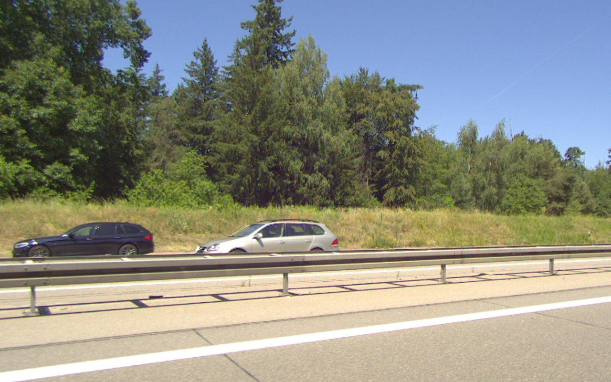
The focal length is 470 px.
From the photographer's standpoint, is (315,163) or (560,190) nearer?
(315,163)

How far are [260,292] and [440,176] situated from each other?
60954mm

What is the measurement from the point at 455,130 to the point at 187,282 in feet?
198

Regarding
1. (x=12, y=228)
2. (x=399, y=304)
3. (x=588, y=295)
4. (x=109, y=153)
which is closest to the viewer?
(x=399, y=304)

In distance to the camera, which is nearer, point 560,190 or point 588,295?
point 588,295

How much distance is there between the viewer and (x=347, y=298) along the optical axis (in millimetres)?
7663

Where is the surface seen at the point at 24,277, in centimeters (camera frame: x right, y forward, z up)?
(-374, 629, -111)

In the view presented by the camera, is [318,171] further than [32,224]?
Yes

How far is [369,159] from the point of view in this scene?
2520 inches

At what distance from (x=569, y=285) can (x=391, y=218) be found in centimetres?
2753

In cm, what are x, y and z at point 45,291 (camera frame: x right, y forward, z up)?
(-467, 848, -173)

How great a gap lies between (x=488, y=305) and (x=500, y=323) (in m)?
0.97

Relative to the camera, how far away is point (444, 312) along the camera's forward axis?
6.70 meters

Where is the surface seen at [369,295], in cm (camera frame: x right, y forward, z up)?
(112, 808, -174)

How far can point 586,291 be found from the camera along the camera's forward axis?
29.2ft

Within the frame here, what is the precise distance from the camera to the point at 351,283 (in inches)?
376

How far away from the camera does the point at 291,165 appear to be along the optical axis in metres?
50.0

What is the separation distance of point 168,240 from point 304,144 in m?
34.0

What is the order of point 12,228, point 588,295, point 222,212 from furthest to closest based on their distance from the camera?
point 222,212
point 12,228
point 588,295

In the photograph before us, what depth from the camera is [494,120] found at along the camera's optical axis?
208ft

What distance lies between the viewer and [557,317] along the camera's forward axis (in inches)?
257

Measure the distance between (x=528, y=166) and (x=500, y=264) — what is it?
57.9 metres

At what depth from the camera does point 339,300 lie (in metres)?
7.65
